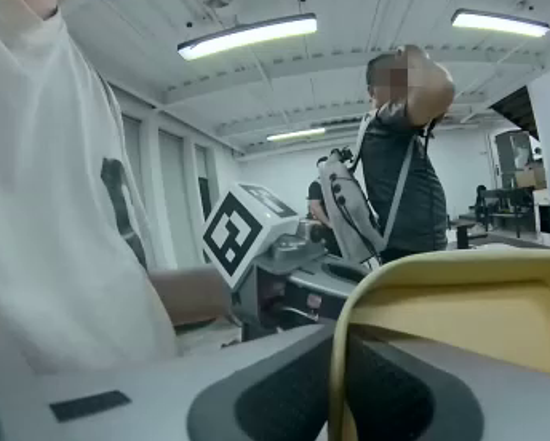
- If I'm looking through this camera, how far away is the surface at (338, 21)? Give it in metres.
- 1.932 m
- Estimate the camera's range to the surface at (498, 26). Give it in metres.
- 1.203 m
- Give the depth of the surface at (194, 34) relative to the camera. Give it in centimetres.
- 209.3 cm
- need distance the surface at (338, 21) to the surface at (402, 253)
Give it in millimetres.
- 2409 mm
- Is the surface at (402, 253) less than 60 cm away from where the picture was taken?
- nope
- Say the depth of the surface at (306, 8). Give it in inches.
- 70.0 in
